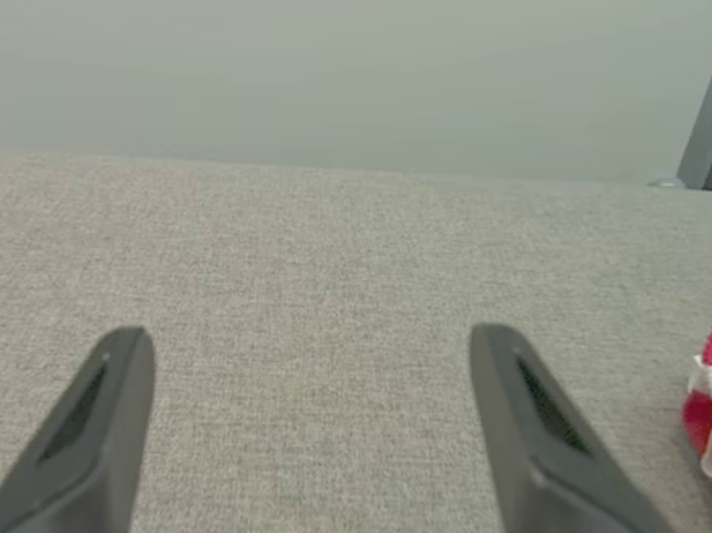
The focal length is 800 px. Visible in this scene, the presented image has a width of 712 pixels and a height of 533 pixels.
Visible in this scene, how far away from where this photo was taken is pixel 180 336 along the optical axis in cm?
25.3

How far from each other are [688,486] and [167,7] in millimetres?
535

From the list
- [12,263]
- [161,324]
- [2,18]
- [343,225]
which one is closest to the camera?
[161,324]

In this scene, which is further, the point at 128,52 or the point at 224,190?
the point at 128,52

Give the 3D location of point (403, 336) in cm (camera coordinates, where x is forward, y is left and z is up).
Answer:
(26.1, -1.5, -2.3)

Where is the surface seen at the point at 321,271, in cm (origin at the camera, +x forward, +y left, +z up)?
(29.4, 1.3, -0.2)

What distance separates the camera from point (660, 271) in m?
0.314

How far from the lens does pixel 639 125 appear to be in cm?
68.1

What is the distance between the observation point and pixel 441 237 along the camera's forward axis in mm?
327

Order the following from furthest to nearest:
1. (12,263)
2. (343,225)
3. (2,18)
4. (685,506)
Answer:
(2,18) → (343,225) → (12,263) → (685,506)

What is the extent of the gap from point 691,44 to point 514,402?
0.636 m

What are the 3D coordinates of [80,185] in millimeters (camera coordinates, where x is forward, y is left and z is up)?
(355, 124, 36)

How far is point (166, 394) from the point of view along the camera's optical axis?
0.230 m

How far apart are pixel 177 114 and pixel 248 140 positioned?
63mm

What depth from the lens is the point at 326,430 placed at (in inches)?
8.70

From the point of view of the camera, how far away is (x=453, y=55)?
643 mm

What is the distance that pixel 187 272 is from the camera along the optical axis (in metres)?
0.288

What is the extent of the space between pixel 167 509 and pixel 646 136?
1.959 ft

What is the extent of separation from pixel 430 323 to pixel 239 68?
1.420ft

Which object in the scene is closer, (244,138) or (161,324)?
(161,324)

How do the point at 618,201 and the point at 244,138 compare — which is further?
the point at 244,138

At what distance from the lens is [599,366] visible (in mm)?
255

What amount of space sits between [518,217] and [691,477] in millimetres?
159
